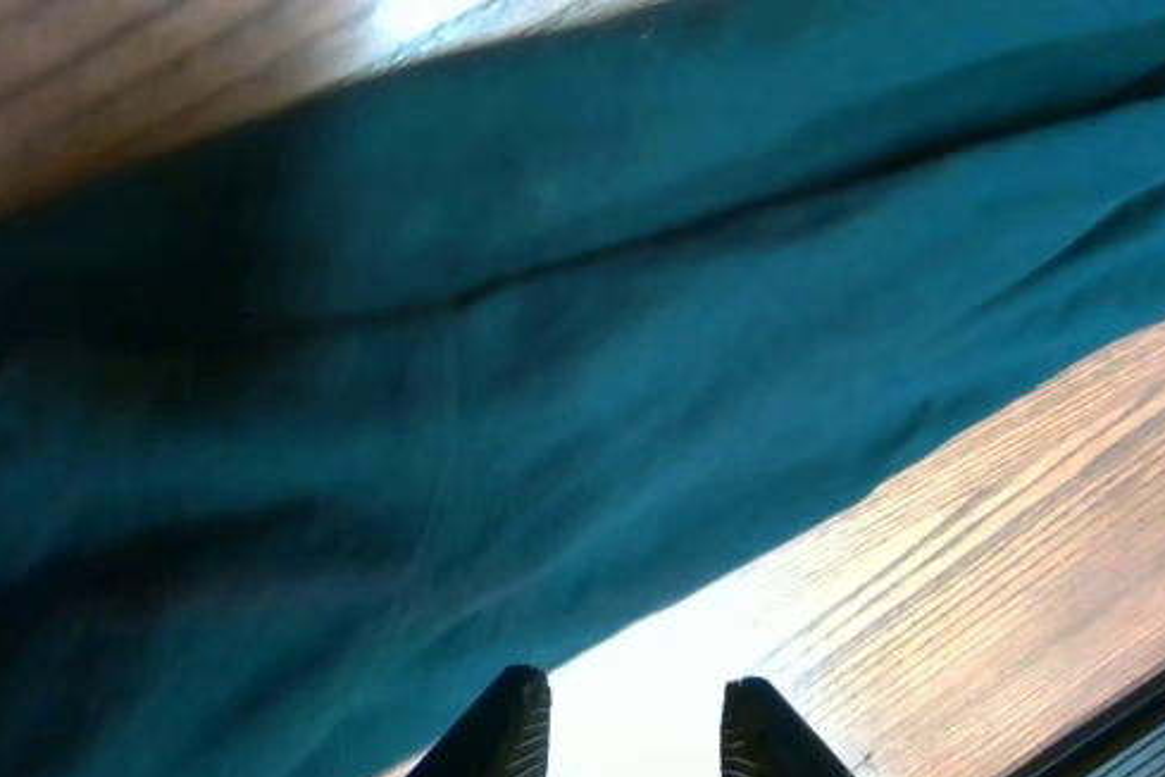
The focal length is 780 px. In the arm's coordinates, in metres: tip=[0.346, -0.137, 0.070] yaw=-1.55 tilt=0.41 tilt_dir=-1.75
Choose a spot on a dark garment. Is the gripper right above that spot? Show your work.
Dark garment: pixel (356, 403)
Spot straight below the gripper: (501, 443)
Error right in the image ~ -0.024 m
Error up in the image ~ 0.013 m
Image right, in the arm's axes = (cos(yaw), sin(yaw)) = (cos(-1.55), sin(-1.55)) = (0.021, -1.000)
Image up, in the arm's axes = (-sin(yaw), cos(yaw)) = (1.000, 0.021)
Move = error right * image right + error up * image up = -0.024 * (0.021, -1.000) + 0.013 * (1.000, 0.021) = (0.012, 0.024) m
Target = tip + move = (0.346, -0.137) + (0.012, 0.024) = (0.358, -0.113) m
Distance to move = sqrt(0.012**2 + 0.024**2) = 0.027 m
Lined up (within 0.02 m)? 0.027 >= 0.02, so no
